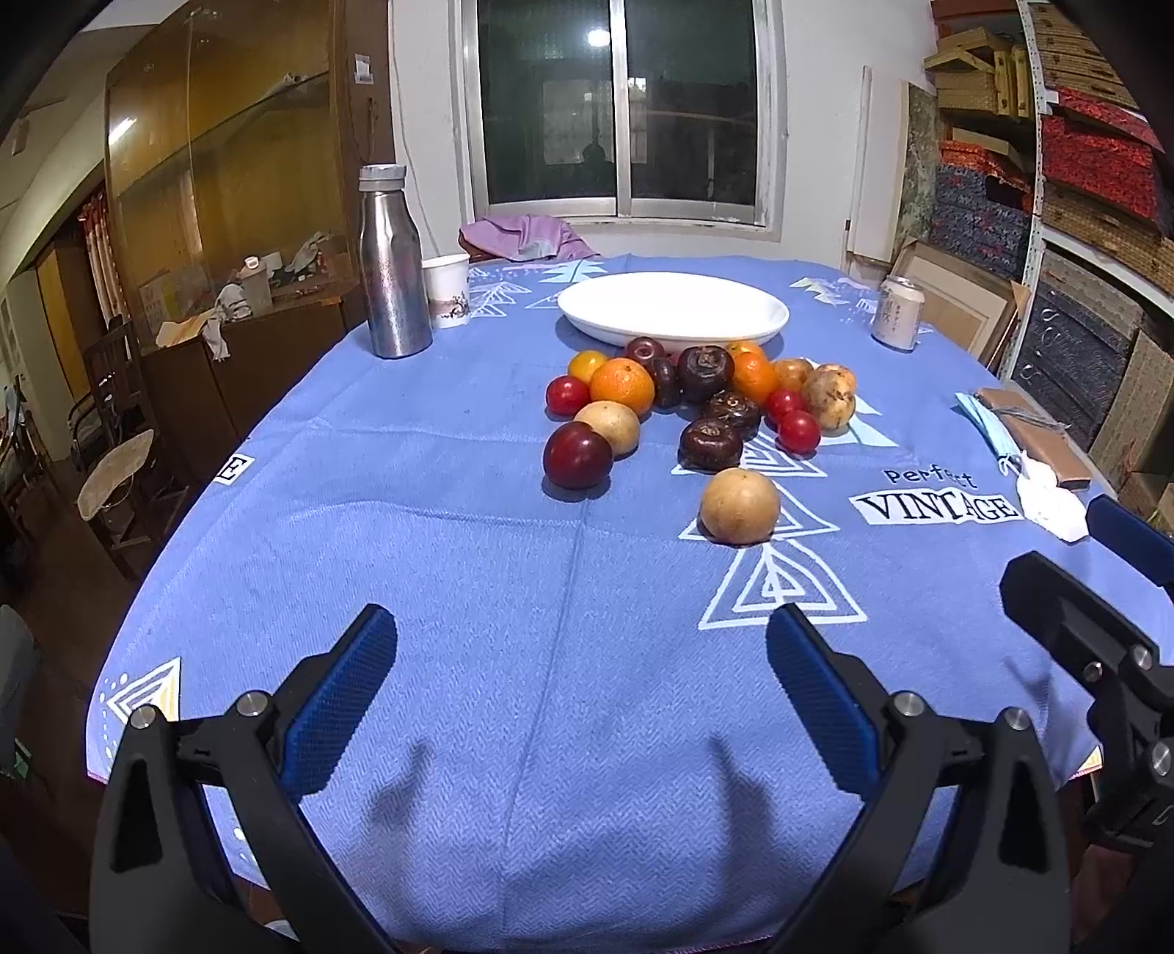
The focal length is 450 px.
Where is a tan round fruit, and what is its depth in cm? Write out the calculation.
Location: (739, 507)
Endpoints: (731, 545), (749, 469)
Size in pixels = sqrt((749 - 731)**2 + (545 - 469)**2) = 78 px
Physical size ~ 4.1 cm
Depth = focal length * physical size / size in pixels = 450 * 4.1 / 78 = 23.7 cm
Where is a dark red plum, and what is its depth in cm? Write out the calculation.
Location: (578, 456)
Endpoints: (547, 443), (607, 473)
Size in pixels = sqrt((607 - 547)**2 + (473 - 443)**2) = 67 px
Physical size ~ 3.8 cm
Depth = focal length * physical size / size in pixels = 450 * 3.8 / 67 = 25.5 cm
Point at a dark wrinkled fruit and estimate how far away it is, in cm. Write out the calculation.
Location: (710, 442)
Endpoints: (679, 440), (743, 450)
Size in pixels = sqrt((743 - 679)**2 + (450 - 440)**2) = 65 px
Physical size ~ 4.2 cm
Depth = focal length * physical size / size in pixels = 450 * 4.2 / 65 = 29.1 cm
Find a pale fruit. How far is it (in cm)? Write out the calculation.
Location: (607, 426)
Endpoints: (590, 403), (637, 446)
Size in pixels = sqrt((637 - 590)**2 + (446 - 403)**2) = 64 px
Physical size ~ 4.1 cm
Depth = focal length * physical size / size in pixels = 450 * 4.1 / 64 = 28.8 cm
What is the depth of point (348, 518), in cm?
24.9
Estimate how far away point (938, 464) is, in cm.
27.3
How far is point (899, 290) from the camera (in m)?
0.418
